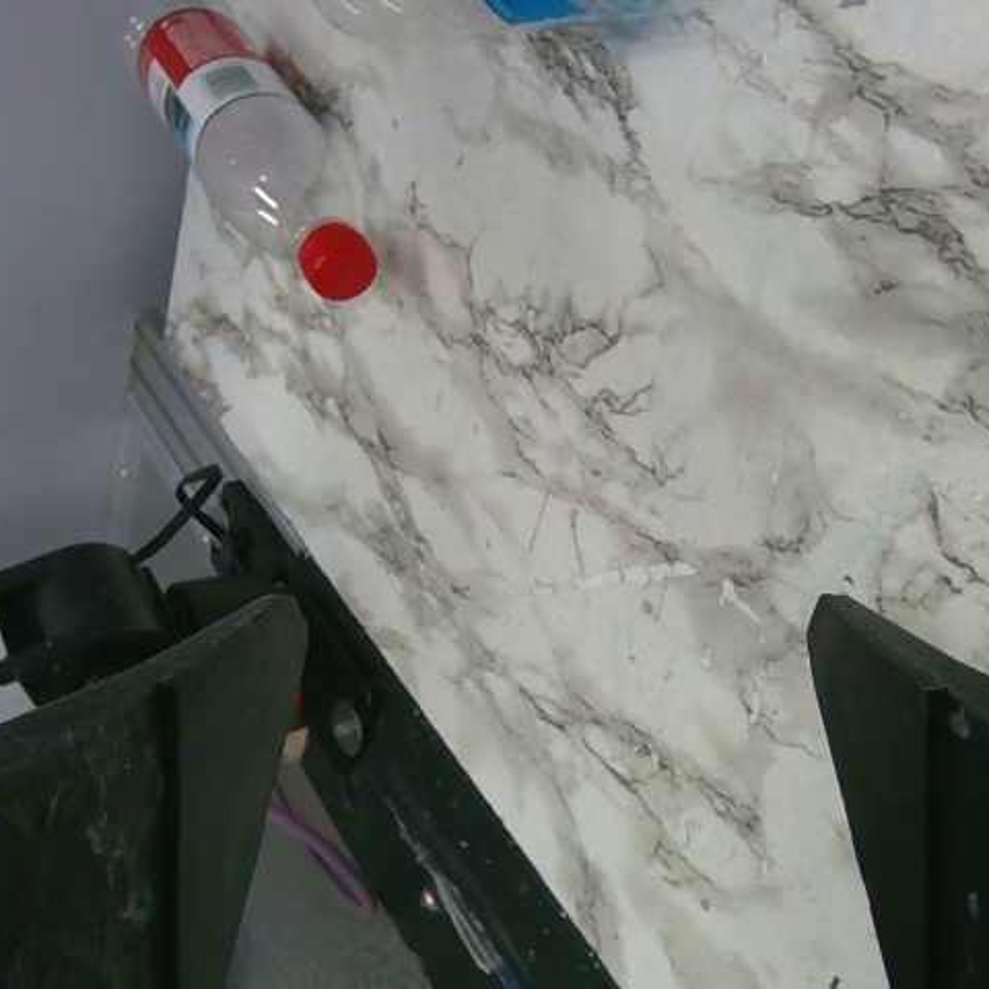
- State the lateral offset of the white bottle at (248, 132) with respect to the gripper tips. Round it.
- 0.15 metres to the left
- Report the distance the white bottle at (248, 132) lies ahead of the fingertips along the gripper's heading. Round it.
- about 0.32 metres
